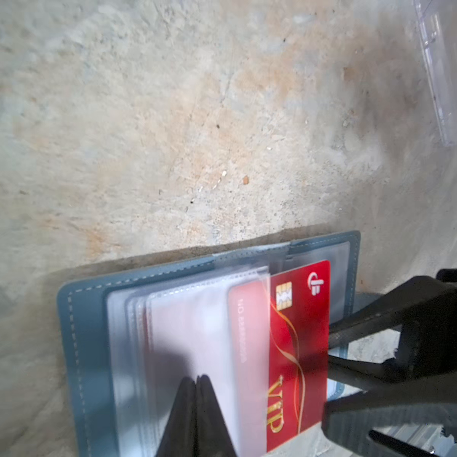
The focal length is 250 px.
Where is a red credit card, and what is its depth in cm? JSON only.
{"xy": [299, 288], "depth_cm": 11.3}
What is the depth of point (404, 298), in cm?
13.0
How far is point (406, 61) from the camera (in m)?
0.164
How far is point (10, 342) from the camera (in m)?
0.078
